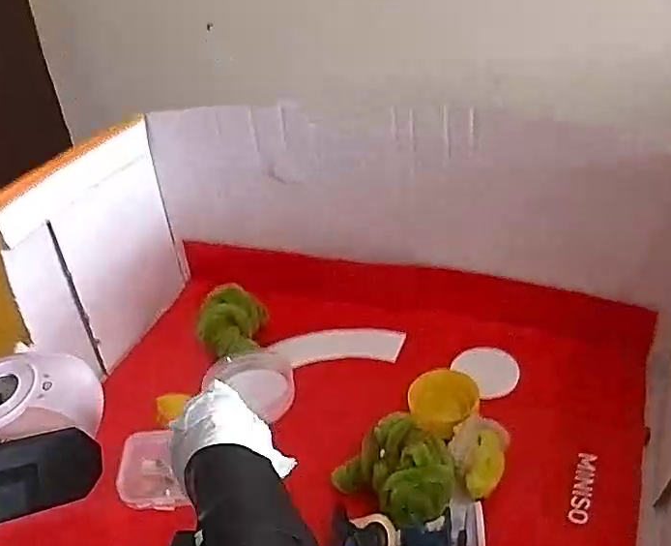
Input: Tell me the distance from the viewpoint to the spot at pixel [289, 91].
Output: 134.6 centimeters
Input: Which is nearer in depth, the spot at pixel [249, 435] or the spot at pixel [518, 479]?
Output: the spot at pixel [249, 435]
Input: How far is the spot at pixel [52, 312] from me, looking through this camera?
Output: 25.9 centimeters
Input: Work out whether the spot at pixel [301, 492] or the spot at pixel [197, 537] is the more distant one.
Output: the spot at pixel [301, 492]
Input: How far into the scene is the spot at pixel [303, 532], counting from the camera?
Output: 9.8 centimeters
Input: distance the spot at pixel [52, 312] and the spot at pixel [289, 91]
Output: 117.2 centimeters
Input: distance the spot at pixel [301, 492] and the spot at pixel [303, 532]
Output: 12.4 centimeters
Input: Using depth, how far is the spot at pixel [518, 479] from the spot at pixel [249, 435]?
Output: 13.8 centimeters
